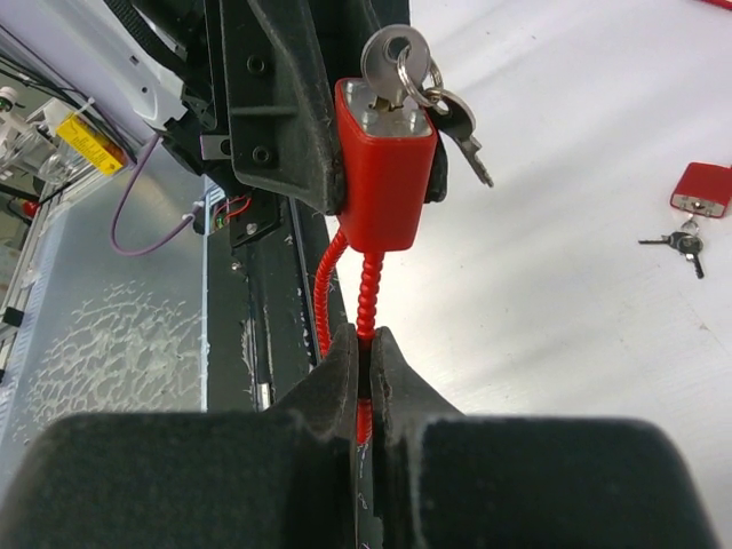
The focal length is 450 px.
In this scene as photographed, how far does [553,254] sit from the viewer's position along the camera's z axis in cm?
35.3

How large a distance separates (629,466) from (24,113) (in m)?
1.272

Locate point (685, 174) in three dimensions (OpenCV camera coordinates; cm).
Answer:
(22.6, -7.5, 31.6)

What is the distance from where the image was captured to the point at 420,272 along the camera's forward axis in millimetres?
403

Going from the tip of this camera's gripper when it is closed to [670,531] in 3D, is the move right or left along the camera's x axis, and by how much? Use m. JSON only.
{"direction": "right", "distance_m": 0.021}

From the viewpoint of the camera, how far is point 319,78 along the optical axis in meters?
0.113

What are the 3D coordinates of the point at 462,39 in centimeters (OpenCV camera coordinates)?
(11.4, -29.5, 54.6)

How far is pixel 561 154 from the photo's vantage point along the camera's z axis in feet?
1.299

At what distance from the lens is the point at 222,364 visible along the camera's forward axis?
1.478 ft

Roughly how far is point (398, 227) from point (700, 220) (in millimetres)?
310

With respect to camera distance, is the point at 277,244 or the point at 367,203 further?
the point at 277,244

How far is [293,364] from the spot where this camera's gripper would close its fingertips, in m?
0.280

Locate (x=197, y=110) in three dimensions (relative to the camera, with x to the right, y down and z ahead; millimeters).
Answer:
(-118, -116, 303)

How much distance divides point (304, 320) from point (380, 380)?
13.57 inches

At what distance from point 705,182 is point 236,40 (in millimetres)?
324

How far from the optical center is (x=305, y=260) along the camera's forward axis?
1.580 ft

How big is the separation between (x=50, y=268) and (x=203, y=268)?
396mm

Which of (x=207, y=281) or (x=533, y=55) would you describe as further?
(x=207, y=281)

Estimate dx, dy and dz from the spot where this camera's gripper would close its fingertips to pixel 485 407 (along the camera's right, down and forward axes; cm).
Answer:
(8.3, 7.3, 16.9)

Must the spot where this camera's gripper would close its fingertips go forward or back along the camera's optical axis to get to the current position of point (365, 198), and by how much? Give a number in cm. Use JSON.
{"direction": "back", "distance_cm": 5.1}

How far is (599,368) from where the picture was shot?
0.974ft

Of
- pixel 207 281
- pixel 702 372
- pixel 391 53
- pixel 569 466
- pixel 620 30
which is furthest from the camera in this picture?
pixel 207 281

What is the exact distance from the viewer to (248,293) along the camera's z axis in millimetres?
485

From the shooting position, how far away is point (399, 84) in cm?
9.5

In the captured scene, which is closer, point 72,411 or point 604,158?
point 604,158

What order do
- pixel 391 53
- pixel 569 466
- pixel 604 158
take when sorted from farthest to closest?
pixel 604 158 > pixel 391 53 > pixel 569 466

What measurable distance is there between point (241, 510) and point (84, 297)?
0.747 metres
